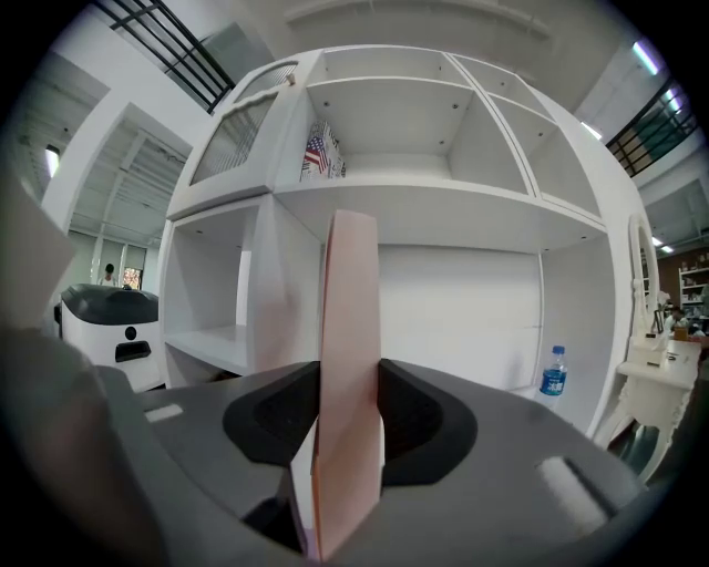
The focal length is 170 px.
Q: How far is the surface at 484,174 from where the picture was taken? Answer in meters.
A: ~0.267 m.
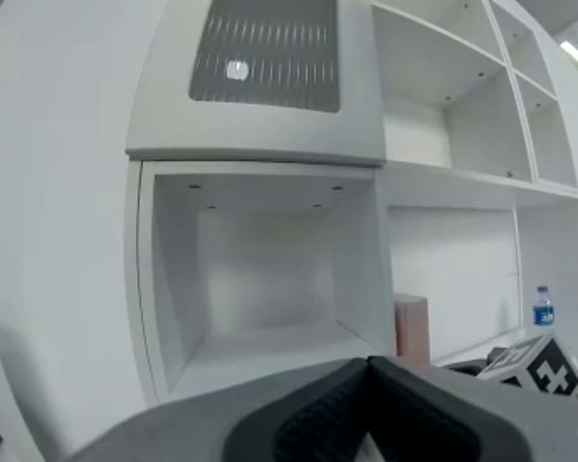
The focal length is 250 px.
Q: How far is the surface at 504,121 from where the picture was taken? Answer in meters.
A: ~0.426 m.
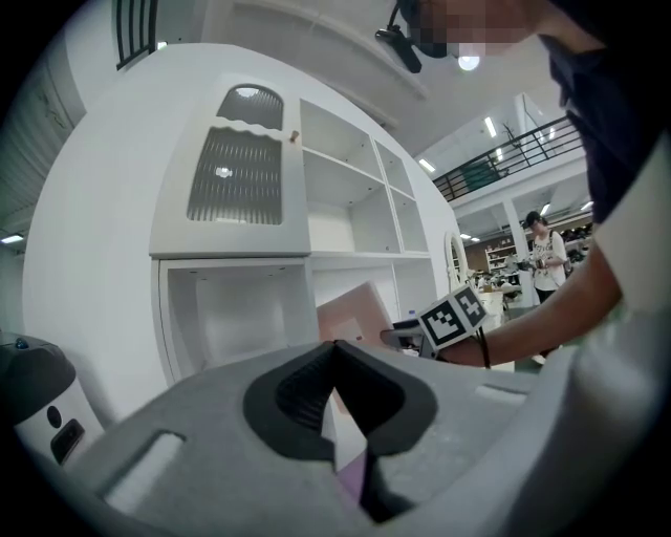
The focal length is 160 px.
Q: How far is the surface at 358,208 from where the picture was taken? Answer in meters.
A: ~0.746 m.
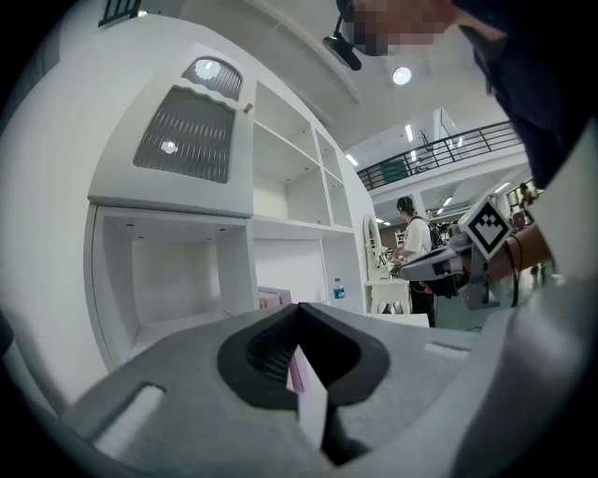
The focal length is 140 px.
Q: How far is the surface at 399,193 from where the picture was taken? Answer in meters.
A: ~3.530 m.
